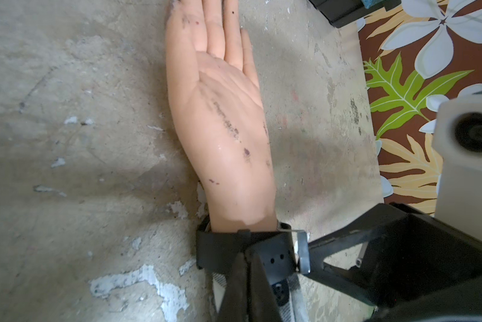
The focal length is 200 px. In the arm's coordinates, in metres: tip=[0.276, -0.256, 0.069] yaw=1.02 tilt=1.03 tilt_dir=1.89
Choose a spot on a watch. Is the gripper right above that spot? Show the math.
Watch: at (221, 251)
Spot straight below the gripper: (210, 256)
Error right in the image ≈ 0.004 m
Error up in the image ≈ 0.003 m
Image right, in the arm's axes = (cos(yaw), sin(yaw)) = (cos(1.02), sin(1.02)) = (0.523, 0.852)
Image up, in the arm's axes = (-sin(yaw), cos(yaw)) = (-0.852, 0.523)
Move = error right × image right + error up × image up = 0.004 × (0.523, 0.852) + 0.003 × (-0.852, 0.523) = (0.000, 0.005) m
Goal = tip + move = (0.276, -0.256) + (0.000, 0.005) = (0.276, -0.251) m
Distance to move = √(0.000² + 0.005²) = 0.005 m
Lined up (within 0.02 m)? 0.005 < 0.02, so yes
